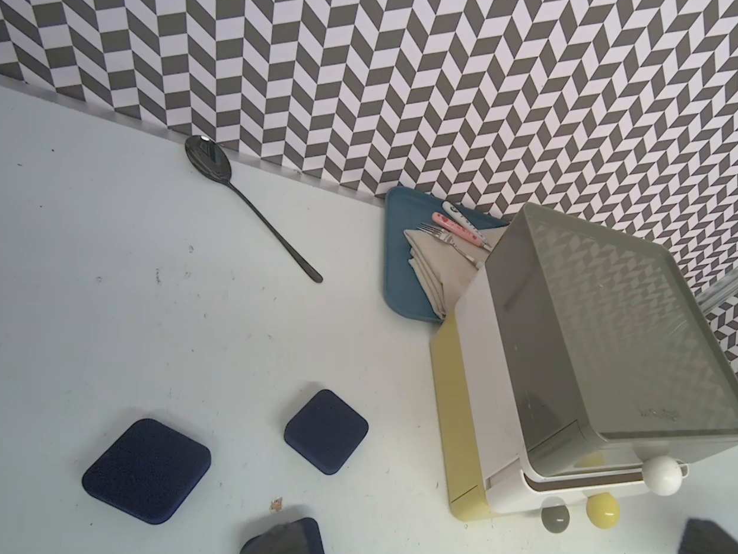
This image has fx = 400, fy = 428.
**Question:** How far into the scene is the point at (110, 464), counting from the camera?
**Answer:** Roughly 33.6 centimetres from the viewpoint.

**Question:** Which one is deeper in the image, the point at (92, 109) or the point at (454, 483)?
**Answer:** My answer is the point at (92, 109).

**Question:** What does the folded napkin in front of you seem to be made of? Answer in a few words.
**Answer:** Beige cloth

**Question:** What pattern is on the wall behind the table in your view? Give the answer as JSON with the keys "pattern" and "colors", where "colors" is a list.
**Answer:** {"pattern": "geometric zigzag of parallelograms", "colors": ["dark grey", "white"]}

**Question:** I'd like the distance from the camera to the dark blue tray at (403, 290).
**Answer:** It's about 50.6 centimetres away.

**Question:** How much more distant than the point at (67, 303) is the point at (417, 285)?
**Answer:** Approximately 10.7 centimetres.

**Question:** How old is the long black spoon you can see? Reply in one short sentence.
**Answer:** I can't tell the spoon's age from this photo.

